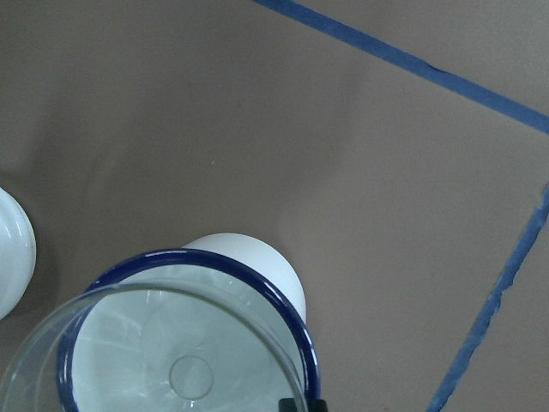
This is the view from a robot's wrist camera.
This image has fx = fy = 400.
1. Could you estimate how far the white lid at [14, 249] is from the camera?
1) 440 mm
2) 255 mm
2) 255 mm
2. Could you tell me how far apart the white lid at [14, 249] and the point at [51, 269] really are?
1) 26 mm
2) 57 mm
1) 26 mm
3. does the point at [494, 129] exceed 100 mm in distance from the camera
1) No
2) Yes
2) Yes
